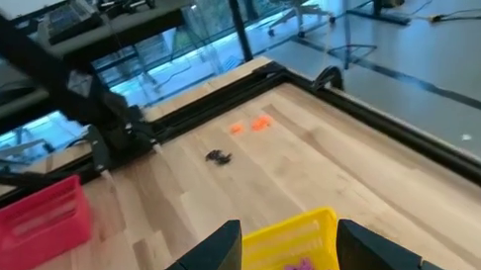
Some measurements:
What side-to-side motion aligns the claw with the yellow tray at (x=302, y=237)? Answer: Right: 3.4 centimetres
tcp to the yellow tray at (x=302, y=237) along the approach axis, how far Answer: Approx. 22.4 centimetres
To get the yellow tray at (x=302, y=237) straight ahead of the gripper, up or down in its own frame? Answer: Down
